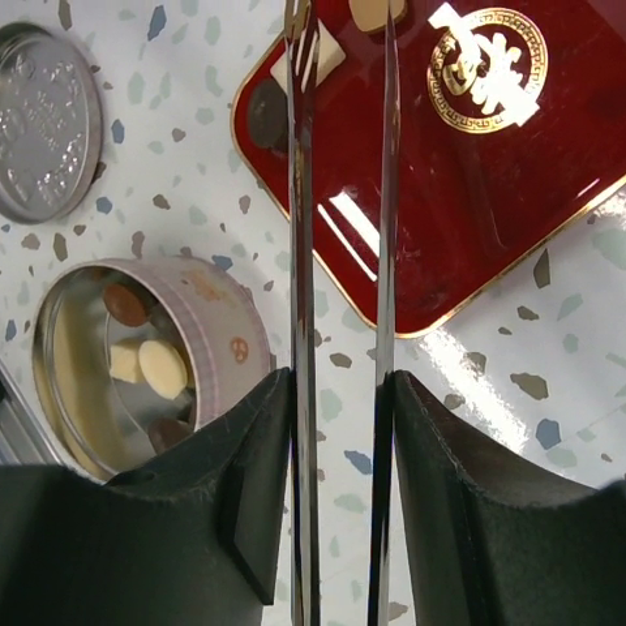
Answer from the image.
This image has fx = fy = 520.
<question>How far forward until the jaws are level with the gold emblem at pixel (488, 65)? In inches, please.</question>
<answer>Approx. 6.4 inches.</answer>
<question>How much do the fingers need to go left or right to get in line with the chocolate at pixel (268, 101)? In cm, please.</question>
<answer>4.1 centimeters left.</answer>
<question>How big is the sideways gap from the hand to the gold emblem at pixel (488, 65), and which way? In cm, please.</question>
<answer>6.8 centimeters right.</answer>
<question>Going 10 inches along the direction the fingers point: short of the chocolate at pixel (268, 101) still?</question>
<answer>No.</answer>
